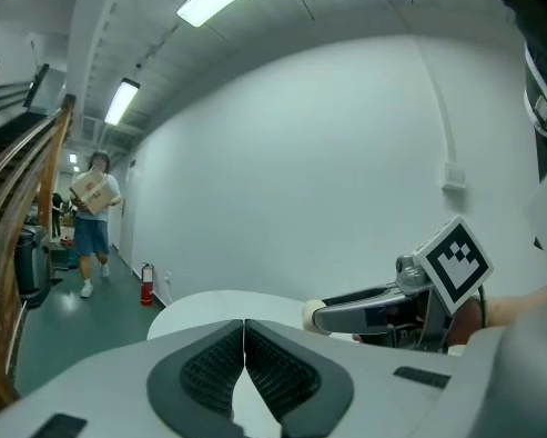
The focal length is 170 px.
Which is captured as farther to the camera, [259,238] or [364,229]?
[259,238]

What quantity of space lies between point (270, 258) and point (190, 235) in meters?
0.745

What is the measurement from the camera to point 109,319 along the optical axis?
3.041ft

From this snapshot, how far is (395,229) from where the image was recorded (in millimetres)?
598

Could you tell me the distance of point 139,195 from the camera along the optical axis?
2.029m

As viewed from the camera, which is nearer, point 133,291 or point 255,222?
point 255,222

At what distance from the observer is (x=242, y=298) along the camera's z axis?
0.602 metres

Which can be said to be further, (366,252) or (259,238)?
(259,238)

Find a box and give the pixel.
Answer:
(93,189)

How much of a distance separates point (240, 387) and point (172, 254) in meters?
1.414

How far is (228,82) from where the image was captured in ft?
4.044

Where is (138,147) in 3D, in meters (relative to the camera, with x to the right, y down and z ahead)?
(-2.439, -1.425, 2.426)

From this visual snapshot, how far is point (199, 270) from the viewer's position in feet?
3.656

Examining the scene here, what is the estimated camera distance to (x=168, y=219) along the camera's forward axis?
4.710 feet

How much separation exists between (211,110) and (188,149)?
41.0 cm

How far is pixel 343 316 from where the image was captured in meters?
0.158

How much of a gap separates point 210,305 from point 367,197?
72.7 centimetres

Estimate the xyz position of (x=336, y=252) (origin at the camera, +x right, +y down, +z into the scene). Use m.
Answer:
(0.269, 0.138, 0.695)
